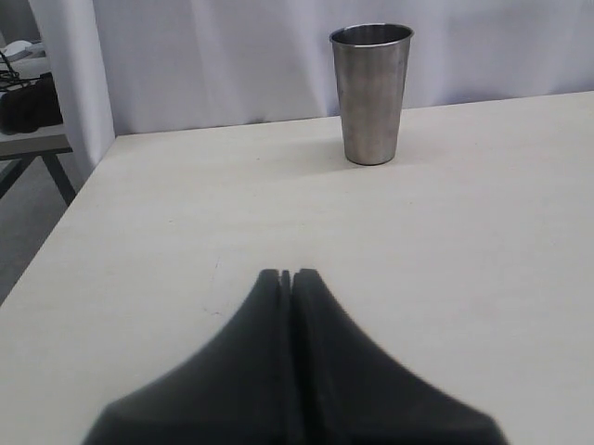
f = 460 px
> From where this photo was taken, how far away is the steel tumbler at (372,93)? A rough figure will do.
0.51 m
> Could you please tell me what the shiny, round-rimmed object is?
A metal cup
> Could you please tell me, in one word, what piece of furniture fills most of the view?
Table
> Give me the depth of the point at (209,196). A rough figure will do.
0.54 m
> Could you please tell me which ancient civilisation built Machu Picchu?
The Inca
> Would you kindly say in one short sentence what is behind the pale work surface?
A whitish curtain or partition is behind the pale surface.
